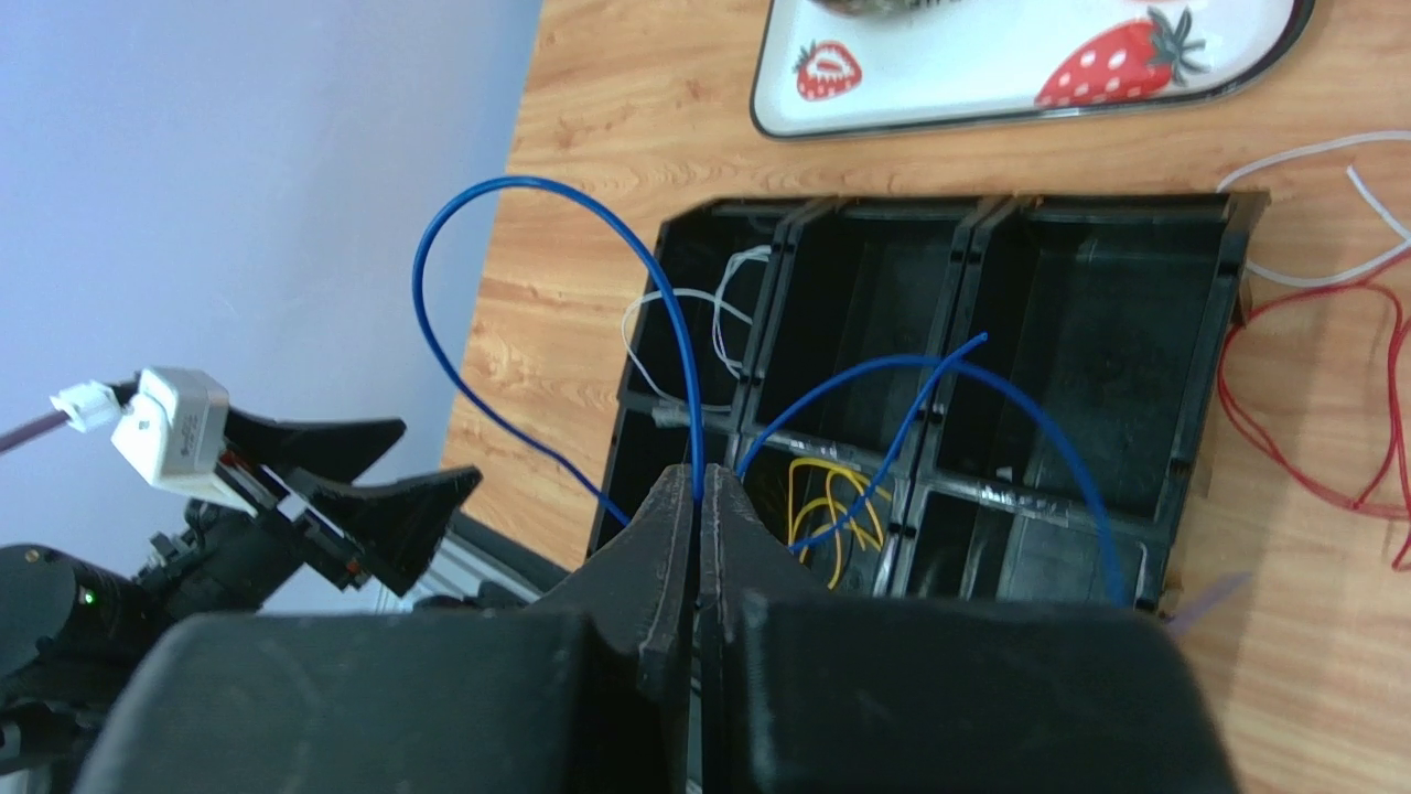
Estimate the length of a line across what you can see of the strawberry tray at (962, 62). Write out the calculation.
True span ≈ 34.3 cm
Edge pixels: (757, 69), (1268, 69)
Span in the image = 1268 − 757 = 511 px
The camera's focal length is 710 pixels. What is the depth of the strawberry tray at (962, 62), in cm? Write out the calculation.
Distance = focal length × true span ÷ span in the image = 710 × 34.3 ÷ 511 = 47.7 cm
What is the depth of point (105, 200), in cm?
63.0
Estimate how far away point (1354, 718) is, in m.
0.318
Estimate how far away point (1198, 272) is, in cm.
37.6
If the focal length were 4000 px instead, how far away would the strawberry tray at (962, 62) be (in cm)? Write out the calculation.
Distance = focal length × true span ÷ span in the image = 4000 × 34.3 ÷ 511 = 268.5 cm
